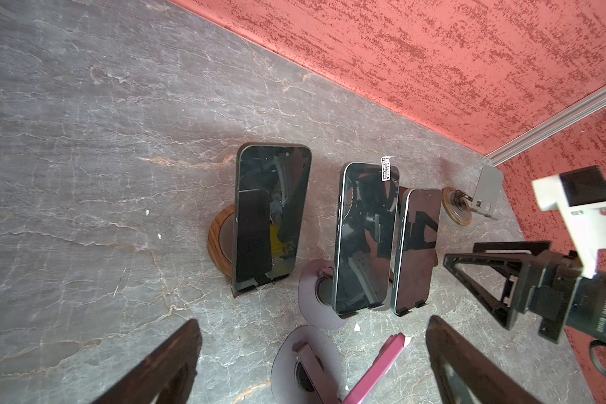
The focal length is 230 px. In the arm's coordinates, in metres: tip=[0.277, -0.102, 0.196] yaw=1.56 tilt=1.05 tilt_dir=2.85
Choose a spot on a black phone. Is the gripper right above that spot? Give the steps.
Black phone: pixel (366, 215)
Spot straight below the gripper: (233, 338)
Gap right in the picture ≈ 0.093 m
Gap up in the picture ≈ 0.100 m
Picture right, in the arm's axes = (cos(yaw), sin(yaw)) = (cos(1.56), sin(1.56)) = (0.011, 1.000)
Picture up, in the arm's axes = (-sin(yaw), cos(yaw)) = (-1.000, 0.011)
Move = gap right × picture right + gap up × picture up = 0.093 × (0.011, 1.000) + 0.100 × (-1.000, 0.011) = (-0.099, 0.094) m
New position = tip + move = (0.277, -0.102) + (-0.099, 0.094) = (0.178, -0.008) m
Distance to move = √((-0.099)² + 0.094²) = 0.137 m
Lined up (within 0.02 m)? 0.137 ≥ 0.02, so no
